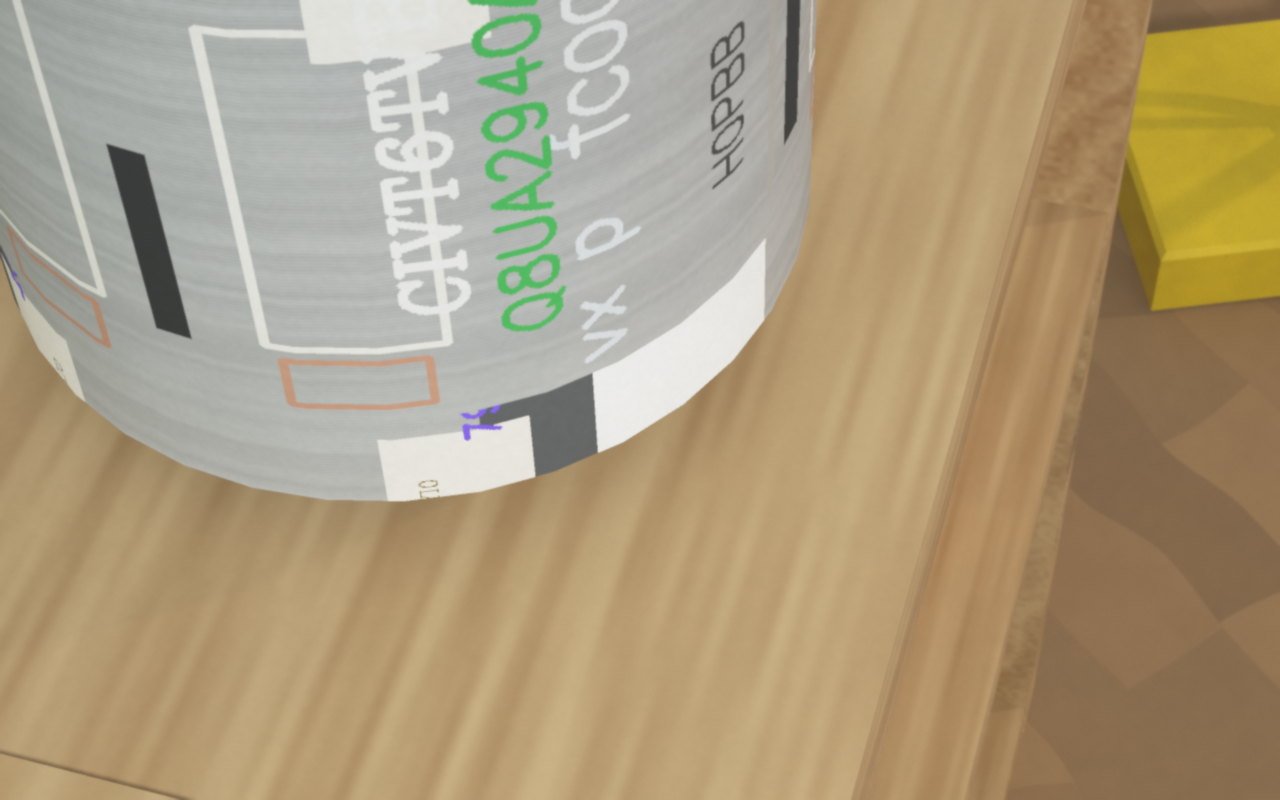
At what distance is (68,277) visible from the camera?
9.46 inches

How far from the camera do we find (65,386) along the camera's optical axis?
26.9 centimetres

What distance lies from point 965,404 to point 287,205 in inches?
3.32

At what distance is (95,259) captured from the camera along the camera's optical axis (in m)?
0.234

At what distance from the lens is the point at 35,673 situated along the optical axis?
24.7cm

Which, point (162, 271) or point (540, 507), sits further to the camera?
point (540, 507)

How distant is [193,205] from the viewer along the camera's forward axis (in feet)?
0.723

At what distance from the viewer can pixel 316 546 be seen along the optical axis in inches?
10.05

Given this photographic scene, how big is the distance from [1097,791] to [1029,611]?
69 millimetres

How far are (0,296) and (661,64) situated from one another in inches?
3.63

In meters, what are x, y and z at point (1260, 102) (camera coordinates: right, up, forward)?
(0.198, 0.095, 0.824)

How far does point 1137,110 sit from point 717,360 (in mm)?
592

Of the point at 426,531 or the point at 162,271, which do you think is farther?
the point at 426,531

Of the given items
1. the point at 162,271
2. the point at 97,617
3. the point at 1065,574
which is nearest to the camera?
the point at 162,271

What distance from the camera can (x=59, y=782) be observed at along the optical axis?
23.9 centimetres

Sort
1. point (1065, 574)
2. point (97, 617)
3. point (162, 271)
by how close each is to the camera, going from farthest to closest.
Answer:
point (1065, 574), point (97, 617), point (162, 271)

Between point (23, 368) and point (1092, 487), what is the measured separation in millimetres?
534

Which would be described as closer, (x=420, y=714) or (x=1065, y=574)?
(x=420, y=714)

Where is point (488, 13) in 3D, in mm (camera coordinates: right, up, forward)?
(-12, 30, 204)

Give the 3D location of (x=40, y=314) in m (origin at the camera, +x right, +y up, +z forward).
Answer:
(-0.059, 0.008, 0.254)

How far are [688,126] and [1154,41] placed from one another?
0.642 metres

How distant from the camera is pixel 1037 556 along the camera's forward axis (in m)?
0.646

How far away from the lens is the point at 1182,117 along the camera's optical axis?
0.821 metres
